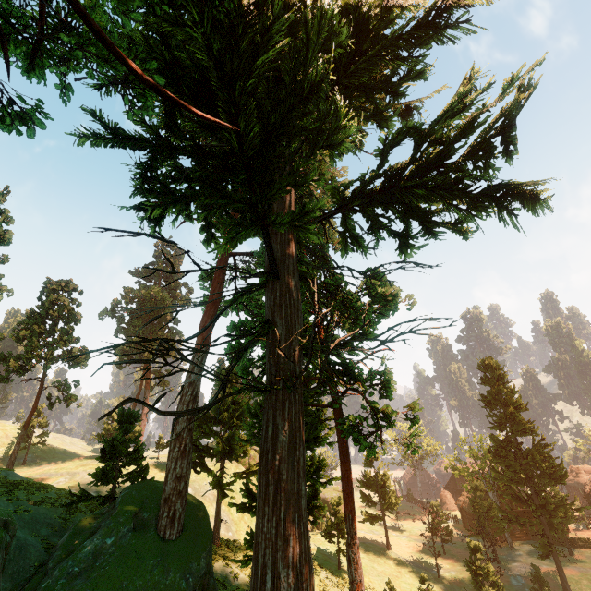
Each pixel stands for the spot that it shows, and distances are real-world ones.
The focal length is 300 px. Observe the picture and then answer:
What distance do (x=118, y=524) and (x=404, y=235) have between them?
74.2 ft

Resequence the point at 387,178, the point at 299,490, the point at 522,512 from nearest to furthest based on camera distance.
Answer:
the point at 299,490
the point at 387,178
the point at 522,512

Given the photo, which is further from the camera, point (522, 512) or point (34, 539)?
point (522, 512)

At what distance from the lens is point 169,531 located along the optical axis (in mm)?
17484

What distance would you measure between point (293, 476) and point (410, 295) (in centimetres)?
1240

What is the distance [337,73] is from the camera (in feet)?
41.7

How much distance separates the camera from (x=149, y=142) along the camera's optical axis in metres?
8.10

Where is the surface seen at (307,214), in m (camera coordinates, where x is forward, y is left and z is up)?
(9.77, -0.38, 2.67)

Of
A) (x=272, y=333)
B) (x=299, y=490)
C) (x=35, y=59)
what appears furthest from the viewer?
(x=272, y=333)

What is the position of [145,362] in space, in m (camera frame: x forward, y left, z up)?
(6.89, 3.50, -1.56)

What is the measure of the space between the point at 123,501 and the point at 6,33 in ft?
76.5

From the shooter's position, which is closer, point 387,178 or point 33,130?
point 33,130

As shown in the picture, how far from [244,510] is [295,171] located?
74.9ft

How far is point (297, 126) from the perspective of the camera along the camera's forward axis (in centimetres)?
855

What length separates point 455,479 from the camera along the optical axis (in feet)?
207

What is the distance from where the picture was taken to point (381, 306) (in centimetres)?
1752

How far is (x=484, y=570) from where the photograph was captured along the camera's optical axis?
26156 mm

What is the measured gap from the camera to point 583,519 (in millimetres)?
48312

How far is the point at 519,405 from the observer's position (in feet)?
115

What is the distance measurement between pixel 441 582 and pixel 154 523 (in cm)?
3396

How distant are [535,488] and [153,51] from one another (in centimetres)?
5117

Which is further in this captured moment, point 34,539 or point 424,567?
point 424,567

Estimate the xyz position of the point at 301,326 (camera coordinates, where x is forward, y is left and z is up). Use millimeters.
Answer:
(11000, -223, -1152)
